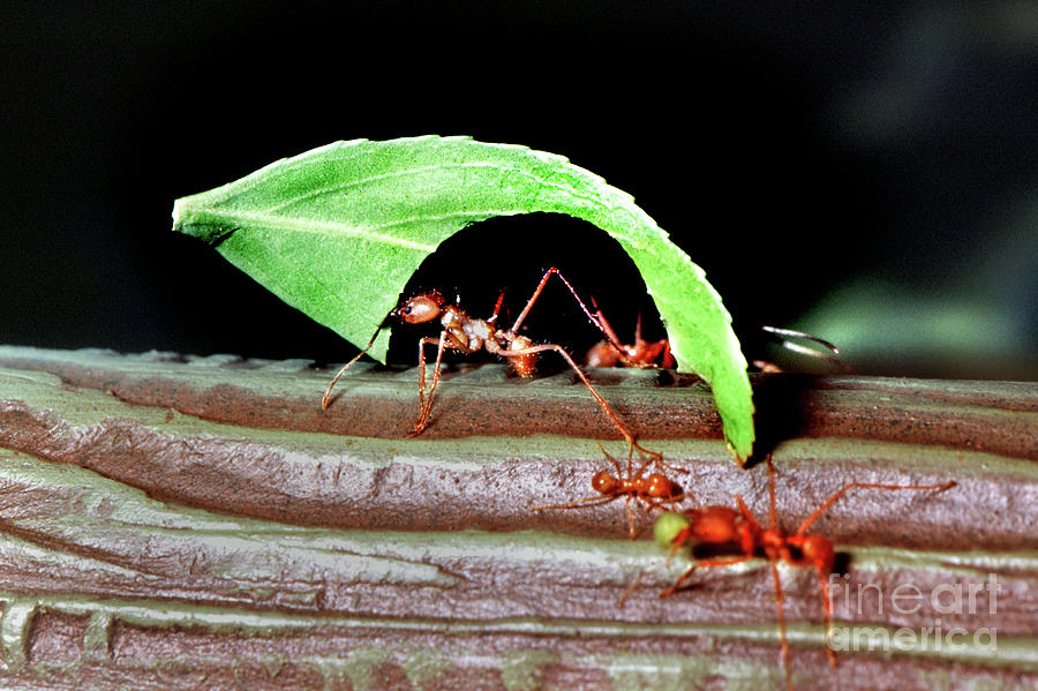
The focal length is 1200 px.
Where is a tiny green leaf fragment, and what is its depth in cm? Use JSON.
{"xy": [413, 210], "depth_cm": 4.5}
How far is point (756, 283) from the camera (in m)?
0.060
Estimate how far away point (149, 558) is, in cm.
3.9
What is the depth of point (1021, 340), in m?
0.059
